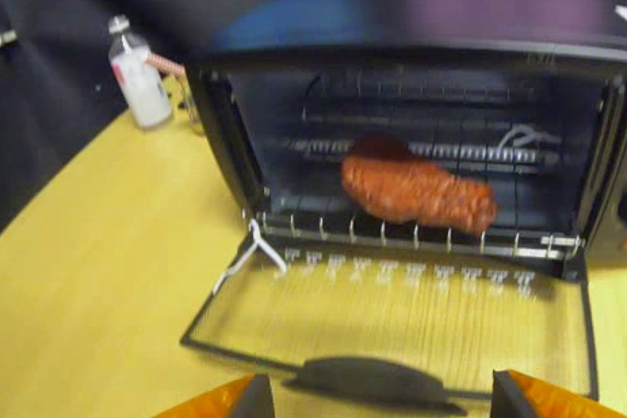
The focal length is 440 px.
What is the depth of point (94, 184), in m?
0.51
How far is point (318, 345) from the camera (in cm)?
29.1
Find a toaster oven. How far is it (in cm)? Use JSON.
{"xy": [492, 68], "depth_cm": 21.3}
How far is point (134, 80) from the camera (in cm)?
53.7
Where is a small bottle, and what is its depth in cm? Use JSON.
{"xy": [137, 75], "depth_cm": 53.5}
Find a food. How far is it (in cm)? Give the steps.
Location: (401, 187)
Endpoints: (345, 158), (486, 227)
Apparent size = √((486 − 345)² + (227 − 158)²) = 157 px
True size ≈ 11.1 cm
Distance = focal length × true size ÷ apparent size = 440 × 11.1 ÷ 157 = 31.1 cm
